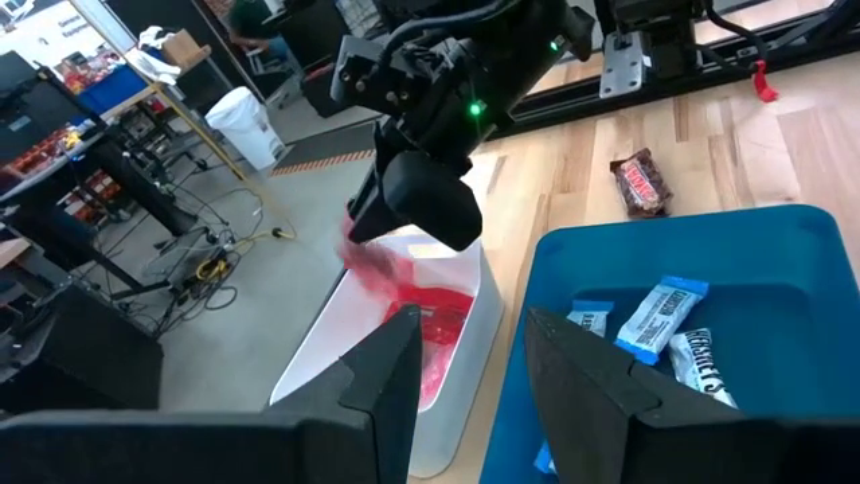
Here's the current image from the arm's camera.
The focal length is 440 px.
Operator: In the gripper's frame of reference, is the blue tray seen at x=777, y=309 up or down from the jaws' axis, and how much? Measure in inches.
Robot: 3.4 inches down
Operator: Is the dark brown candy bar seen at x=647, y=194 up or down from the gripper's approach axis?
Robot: down
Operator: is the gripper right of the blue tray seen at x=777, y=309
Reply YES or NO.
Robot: NO
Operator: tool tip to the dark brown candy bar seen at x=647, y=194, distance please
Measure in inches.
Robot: about 14.1 inches
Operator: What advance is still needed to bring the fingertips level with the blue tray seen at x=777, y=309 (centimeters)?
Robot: about 16.9 centimeters
